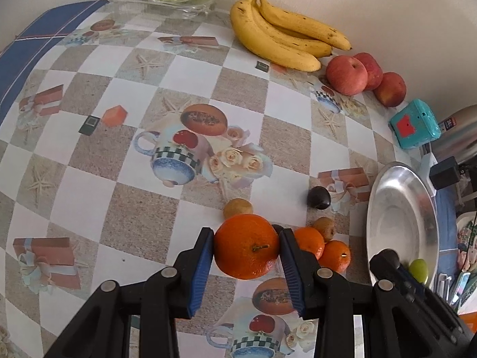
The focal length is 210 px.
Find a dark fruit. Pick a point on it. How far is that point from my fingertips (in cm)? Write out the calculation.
Where the fingertips would meet: at (243, 232), depth ≈ 13.1 cm
Dark fruit: at (318, 198), depth ≈ 21.0 cm
Ahead = object depth − fingertip depth = 21.0 − 13.1 = 7.9 cm
Right of the fingertips ≈ 7.9 cm
Down from the fingertips ≈ -1.3 cm
Distance = √(ahead² + right² + down²) = √(7.9² + 7.9² + (-1.3)²) = 11.2 cm
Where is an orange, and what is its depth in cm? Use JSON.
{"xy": [247, 246], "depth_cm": 10.3}
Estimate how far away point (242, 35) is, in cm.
25.9
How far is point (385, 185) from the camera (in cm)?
26.7
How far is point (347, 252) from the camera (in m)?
0.185
